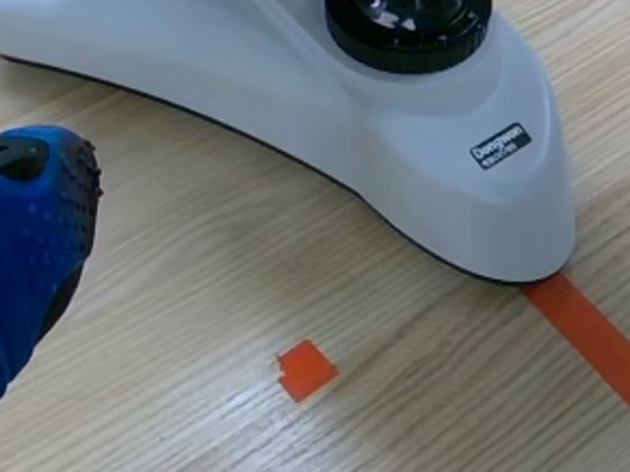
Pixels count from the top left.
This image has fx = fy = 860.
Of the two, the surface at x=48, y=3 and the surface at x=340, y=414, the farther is the surface at x=48, y=3.
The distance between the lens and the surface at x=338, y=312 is 13.4 in.
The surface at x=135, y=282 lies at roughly 13.8 in from the camera.
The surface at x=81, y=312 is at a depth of 13.6 in.
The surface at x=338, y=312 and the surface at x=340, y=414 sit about 1.6 in from each other.
